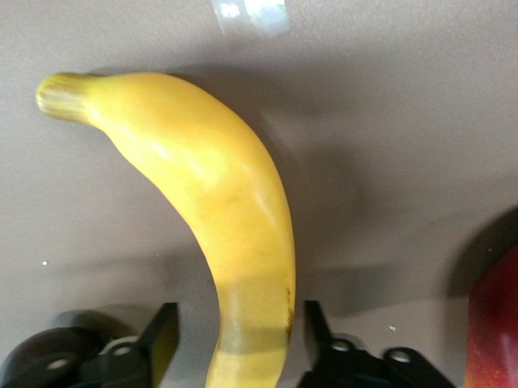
Query: Does a band rising from the image's bottom edge touch the apple before it touches the long curved yellow banana?
Result: yes
Query: To bring the apple toward the long curved yellow banana, should the gripper drag it rightward in the image?
Result: no
Query: Would shifting the gripper to the left, as the camera sees it, shrink its sideways misalignment with the apple?
Result: no
Query: If you slide a sheet of paper down over the printed photo from its top edge, which of the long curved yellow banana or the apple gets hidden first?
Result: the long curved yellow banana
